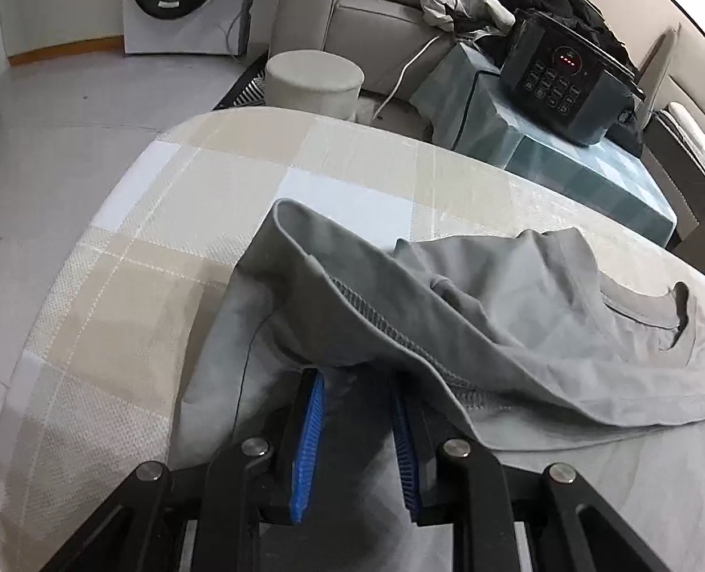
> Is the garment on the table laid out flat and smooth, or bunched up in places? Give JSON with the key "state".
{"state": "bunched up in places"}
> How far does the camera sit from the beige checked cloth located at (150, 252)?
152mm
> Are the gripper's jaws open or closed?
open
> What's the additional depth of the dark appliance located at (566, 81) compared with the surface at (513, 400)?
370mm
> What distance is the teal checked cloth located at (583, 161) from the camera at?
586mm
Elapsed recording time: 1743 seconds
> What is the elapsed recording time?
1743 seconds
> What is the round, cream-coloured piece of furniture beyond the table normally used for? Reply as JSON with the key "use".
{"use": "sitting on"}
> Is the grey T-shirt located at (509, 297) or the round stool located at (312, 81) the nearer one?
the grey T-shirt
